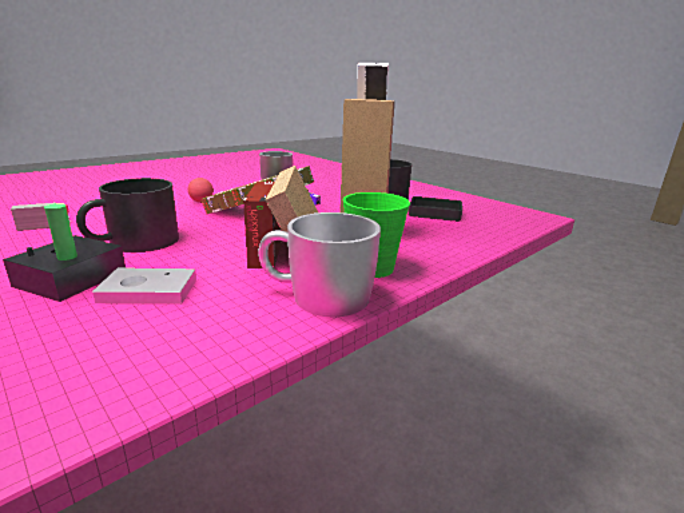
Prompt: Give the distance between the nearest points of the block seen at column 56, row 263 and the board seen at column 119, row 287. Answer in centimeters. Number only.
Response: 1

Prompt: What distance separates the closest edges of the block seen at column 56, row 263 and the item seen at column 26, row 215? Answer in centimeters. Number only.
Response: 15

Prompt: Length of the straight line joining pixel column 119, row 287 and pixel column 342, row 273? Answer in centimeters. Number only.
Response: 24

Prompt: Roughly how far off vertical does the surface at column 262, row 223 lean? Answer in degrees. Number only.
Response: 0

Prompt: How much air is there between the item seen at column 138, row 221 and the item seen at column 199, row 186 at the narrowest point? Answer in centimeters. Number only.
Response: 13

